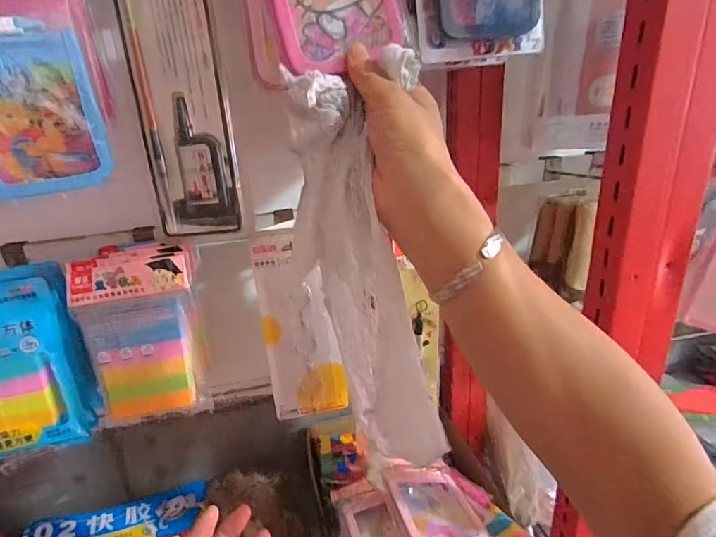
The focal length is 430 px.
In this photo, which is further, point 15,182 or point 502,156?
point 502,156

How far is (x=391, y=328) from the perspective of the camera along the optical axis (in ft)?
0.955

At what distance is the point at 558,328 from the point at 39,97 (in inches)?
14.65

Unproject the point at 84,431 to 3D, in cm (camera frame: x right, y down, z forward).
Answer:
(-28.5, 17.0, 42.3)

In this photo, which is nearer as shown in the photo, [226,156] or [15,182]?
[15,182]

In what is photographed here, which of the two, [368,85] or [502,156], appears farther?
[502,156]

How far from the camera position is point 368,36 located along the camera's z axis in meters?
0.305

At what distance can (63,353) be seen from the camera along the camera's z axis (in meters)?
0.406

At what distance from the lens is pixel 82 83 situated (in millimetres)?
298

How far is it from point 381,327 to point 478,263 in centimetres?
7.7

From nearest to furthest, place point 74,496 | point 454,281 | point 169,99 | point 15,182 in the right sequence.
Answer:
point 454,281
point 15,182
point 169,99
point 74,496

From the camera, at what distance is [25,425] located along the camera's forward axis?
395 mm

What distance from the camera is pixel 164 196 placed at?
0.385 metres

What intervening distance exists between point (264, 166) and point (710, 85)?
34.6cm

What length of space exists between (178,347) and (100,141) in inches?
8.28

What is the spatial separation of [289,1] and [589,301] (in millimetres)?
320

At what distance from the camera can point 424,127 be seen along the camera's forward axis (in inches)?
10.42

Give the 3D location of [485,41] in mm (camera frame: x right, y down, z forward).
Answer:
(104, -187, 361)

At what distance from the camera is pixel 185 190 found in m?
0.387

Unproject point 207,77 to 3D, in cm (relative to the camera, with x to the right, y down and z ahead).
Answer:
(-13.2, -16.7, 36.2)

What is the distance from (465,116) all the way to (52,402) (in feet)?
1.831

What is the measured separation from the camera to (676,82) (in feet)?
0.928

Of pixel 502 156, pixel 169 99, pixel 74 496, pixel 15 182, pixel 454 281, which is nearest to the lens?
pixel 454 281
